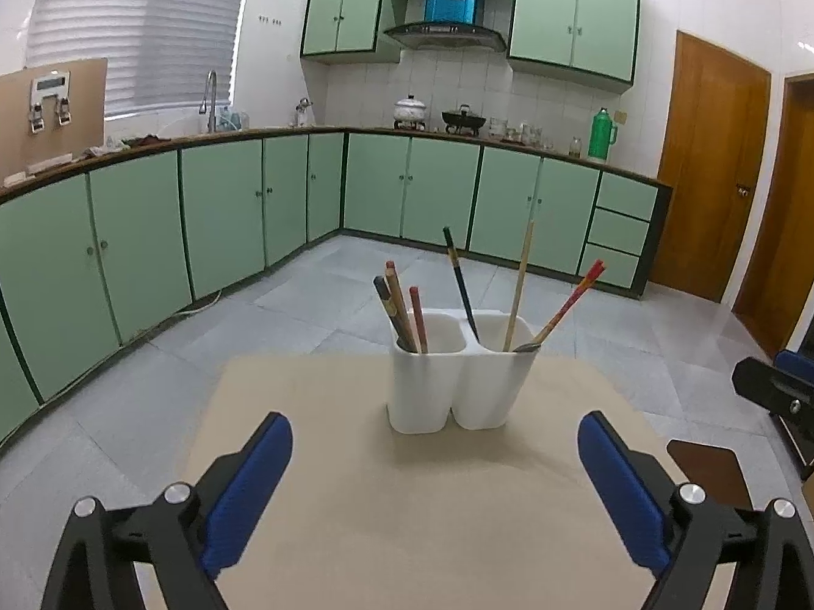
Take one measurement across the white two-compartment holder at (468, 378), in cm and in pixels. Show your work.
Physical size ≈ 13.8 cm
Edge pixels: (392, 370), (528, 373)
Apparent size = √((528 - 392)² + (373 - 370)²) = 136 px
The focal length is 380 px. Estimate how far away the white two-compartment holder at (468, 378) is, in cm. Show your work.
Depth = focal length · physical size / apparent size = 380 · 13.8 / 136 = 38.6 cm
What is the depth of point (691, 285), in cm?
249.0
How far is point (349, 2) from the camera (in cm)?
190.2
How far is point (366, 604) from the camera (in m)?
0.224
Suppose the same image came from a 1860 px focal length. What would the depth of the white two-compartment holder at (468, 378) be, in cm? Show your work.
Depth = focal length · physical size / apparent size = 1860 · 13.8 / 136 = 188.7 cm
